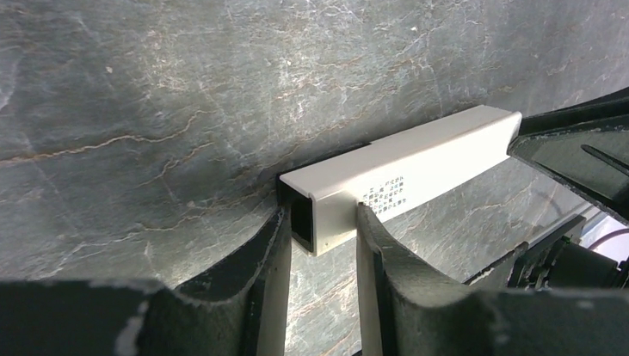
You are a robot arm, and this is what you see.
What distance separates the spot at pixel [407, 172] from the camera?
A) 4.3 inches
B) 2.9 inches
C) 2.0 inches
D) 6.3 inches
D
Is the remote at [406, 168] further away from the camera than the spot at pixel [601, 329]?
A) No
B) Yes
B
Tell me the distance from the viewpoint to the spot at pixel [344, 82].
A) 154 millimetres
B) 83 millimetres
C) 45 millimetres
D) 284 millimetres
A
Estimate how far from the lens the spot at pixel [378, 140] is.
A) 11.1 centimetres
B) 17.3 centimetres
B
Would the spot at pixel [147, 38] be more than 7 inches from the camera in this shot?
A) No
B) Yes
A
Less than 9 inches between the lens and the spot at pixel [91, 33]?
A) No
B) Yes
B
